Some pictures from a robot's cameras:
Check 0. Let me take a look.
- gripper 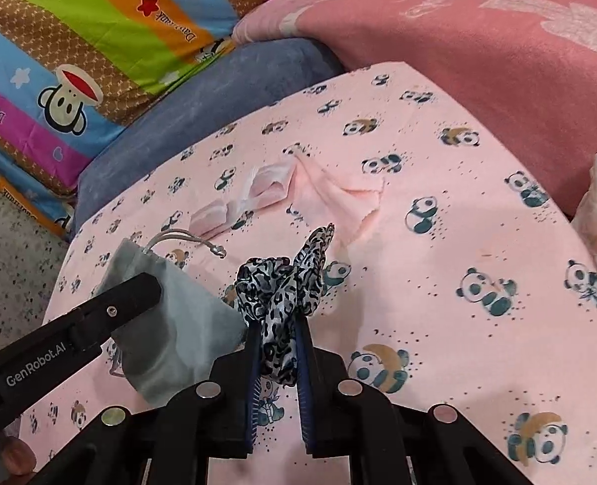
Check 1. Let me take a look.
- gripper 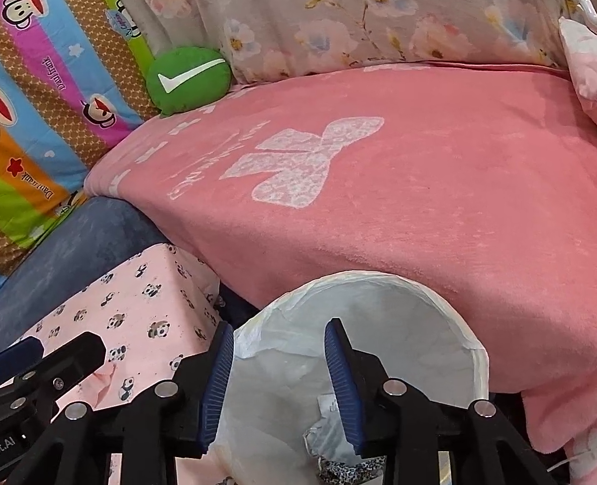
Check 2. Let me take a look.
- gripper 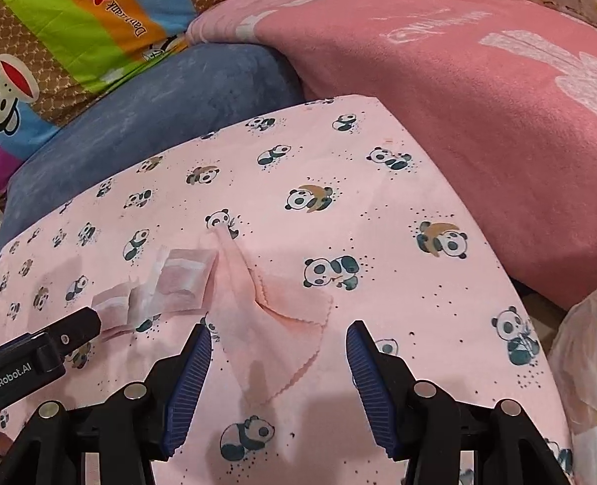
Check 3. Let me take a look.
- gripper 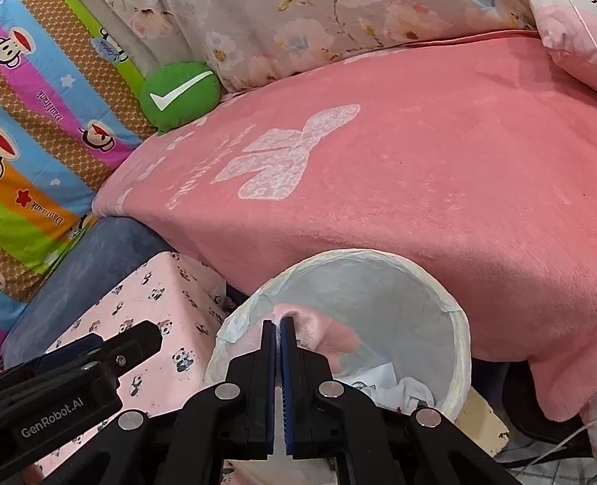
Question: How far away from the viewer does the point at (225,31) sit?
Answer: Roughly 34.9 inches.

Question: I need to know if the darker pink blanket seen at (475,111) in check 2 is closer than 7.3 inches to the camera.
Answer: No.

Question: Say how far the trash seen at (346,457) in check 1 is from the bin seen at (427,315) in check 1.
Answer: Roughly 8.5 inches.

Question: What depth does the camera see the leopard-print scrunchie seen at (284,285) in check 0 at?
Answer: Roughly 4.6 inches.

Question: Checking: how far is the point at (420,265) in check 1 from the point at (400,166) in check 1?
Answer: Roughly 6.6 inches.

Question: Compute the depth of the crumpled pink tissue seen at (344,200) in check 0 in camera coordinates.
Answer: Roughly 9.0 inches.

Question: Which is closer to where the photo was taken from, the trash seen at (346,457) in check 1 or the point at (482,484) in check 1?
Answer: The point at (482,484) in check 1.

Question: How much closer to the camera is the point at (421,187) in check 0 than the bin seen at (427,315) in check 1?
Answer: 2.7 inches.

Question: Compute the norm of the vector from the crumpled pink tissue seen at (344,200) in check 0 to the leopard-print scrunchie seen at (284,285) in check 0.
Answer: Roughly 5.0 inches.

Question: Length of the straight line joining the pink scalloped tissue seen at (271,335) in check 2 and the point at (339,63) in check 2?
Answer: Roughly 15.9 inches.

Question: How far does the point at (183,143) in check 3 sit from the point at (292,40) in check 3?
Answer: Roughly 19.1 inches.

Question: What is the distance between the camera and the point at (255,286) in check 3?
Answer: Roughly 22.1 inches.

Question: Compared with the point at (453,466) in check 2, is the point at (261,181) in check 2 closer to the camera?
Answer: No.

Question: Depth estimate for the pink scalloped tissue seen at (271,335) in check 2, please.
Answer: Roughly 6.8 inches.

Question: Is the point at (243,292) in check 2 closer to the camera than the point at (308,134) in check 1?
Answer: Yes.

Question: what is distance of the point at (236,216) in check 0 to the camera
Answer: Roughly 11.0 inches.

